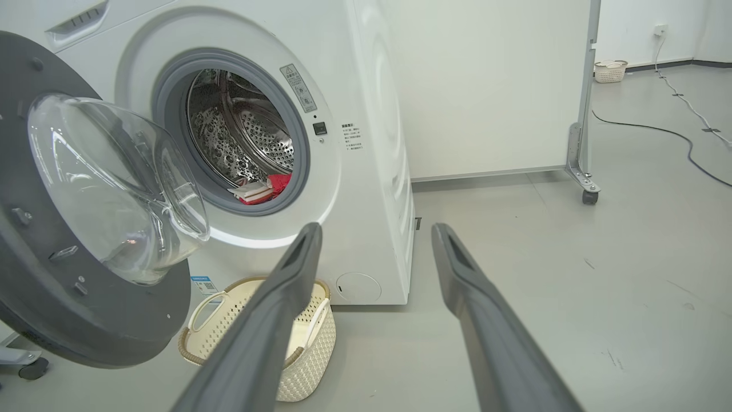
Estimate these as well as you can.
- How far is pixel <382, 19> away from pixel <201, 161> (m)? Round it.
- That's roughly 0.51 m.
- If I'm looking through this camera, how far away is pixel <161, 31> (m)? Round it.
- It's 0.43 m away.
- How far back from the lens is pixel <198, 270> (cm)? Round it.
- It's 72 cm away.
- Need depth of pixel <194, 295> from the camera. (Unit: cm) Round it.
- It's about 90 cm away.
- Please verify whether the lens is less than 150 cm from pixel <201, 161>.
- Yes
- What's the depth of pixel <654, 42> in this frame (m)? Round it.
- Roughly 2.10 m from the viewpoint.
